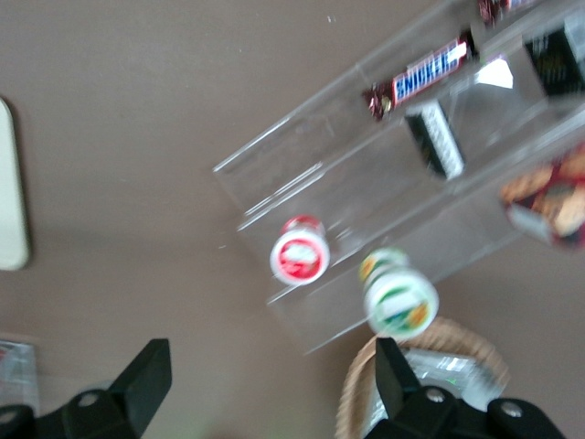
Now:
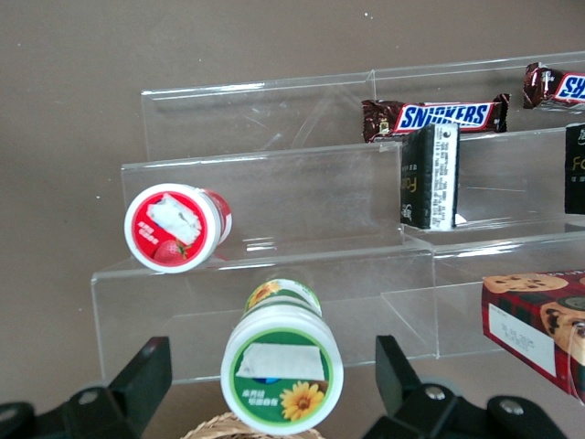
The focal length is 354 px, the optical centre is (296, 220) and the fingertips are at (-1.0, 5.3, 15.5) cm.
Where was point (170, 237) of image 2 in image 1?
[303, 264]
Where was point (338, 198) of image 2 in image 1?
[381, 177]
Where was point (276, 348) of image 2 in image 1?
[394, 299]
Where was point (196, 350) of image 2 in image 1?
[344, 313]
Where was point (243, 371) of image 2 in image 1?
[384, 316]
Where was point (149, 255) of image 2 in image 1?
[297, 278]
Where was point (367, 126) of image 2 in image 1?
[374, 110]
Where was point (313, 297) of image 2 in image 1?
[396, 254]
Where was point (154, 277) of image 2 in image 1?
[302, 286]
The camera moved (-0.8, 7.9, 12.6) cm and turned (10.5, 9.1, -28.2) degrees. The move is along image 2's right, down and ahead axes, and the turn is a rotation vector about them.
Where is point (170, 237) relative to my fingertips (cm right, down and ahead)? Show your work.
Same point in image 1: (303, 264)
Lens distortion: small
With the camera's turn undone = (303, 264) rotated by (-10.5, -9.1, 28.2) degrees = (208, 315)
Shift in y = 315 - 237 = 78 px
Pixels from centre = 315 - 220 = 95 px
Depth = (focal length · move down - pixels from centre · move ahead) / shift = (354 · 7.9 - 95 · 12.6) / 78 = (2796.6 - 1197) / 78 = 1599.6 / 78 = 20.5 cm
Right of the camera = (x - centre x) · depth / focal length = (170 - 296) · 20.5 / 354 = -7.3 cm
Down from the camera = (y - centre y) · depth / focal length = (237 - 220) · 20.5 / 354 = 1.0 cm
Offset = (right, down, depth) - fingertips = (-7.3, 1.0, 20.5) - (-1.0, 5.3, 15.5) = (-6.3, -4.3, 5.0) cm
Would the fingertips close on that exact spot? no
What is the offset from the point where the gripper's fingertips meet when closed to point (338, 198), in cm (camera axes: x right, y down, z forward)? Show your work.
Same point in image 1: (381, 177)
Lens distortion: small
With the camera's turn undone = (381, 177) rotated by (-10.5, -9.1, 28.2) degrees = (320, 271)
Shift in y = 271 - 198 = 73 px
Pixels from centre = 271 - 220 = 51 px
Depth = (focal length · move down - pixels from centre · move ahead) / shift = (354 · 7.9 - 51 · 12.6) / 73 = (2796.6 - 642.6) / 73 = 2154 / 73 = 29.5 cm
Right of the camera = (x - centre x) · depth / focal length = (338 - 296) · 29.5 / 354 = 3.5 cm
Down from the camera = (y - centre y) · depth / focal length = (198 - 220) · 29.5 / 354 = -1.8 cm
Offset = (right, down, depth) - fingertips = (3.5, -1.8, 29.5) - (-1.0, 5.3, 15.5) = (4.5, -7.1, 14.0) cm
Would the fingertips close on that exact spot? no
